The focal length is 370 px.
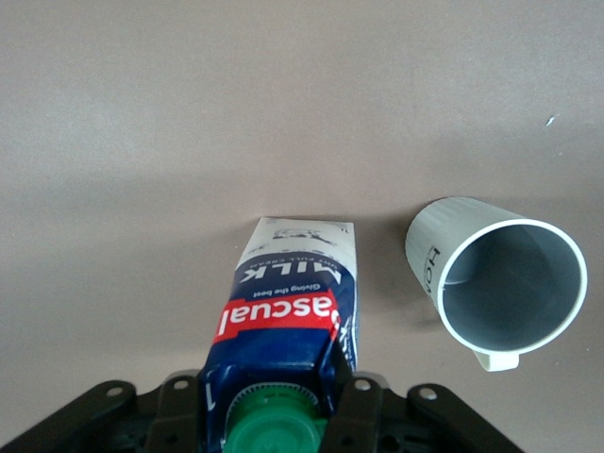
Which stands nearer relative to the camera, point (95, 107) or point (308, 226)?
point (308, 226)

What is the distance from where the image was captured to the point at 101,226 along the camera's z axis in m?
0.31

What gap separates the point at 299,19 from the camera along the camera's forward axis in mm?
261

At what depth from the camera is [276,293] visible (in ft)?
0.50

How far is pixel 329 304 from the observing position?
148mm

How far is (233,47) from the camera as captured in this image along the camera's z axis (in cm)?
26.7

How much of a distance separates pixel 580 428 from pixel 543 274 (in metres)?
0.21

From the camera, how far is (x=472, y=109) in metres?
0.27

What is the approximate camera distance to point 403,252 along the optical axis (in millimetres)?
300

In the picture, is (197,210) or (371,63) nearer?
(371,63)

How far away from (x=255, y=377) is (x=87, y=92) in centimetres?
27.0

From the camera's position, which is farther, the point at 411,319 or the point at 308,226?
the point at 411,319

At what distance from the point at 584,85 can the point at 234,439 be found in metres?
0.32

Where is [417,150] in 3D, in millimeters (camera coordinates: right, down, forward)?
(86, -61, 280)

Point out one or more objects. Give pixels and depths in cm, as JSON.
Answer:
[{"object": "milk carton", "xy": [293, 284], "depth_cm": 15.9}]

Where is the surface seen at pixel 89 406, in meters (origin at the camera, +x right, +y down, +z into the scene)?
(-0.061, 0.050, 0.103)

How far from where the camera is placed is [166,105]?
0.28 meters

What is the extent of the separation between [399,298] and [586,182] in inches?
6.68
